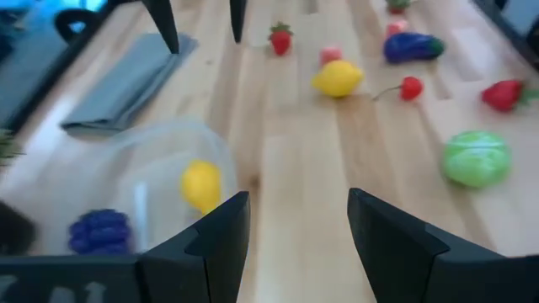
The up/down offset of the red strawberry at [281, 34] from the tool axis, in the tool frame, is 9 centimetres up.
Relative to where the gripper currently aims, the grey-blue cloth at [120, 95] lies 23 centimetres to the left and 0 centimetres up.
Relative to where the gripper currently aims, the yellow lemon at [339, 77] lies 7 centimetres to the right and 3 centimetres up.
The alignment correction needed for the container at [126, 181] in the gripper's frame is 19 centimetres to the left and 9 centimetres down.
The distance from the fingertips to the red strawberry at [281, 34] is 37 centimetres.
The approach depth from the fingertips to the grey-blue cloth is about 31 centimetres.
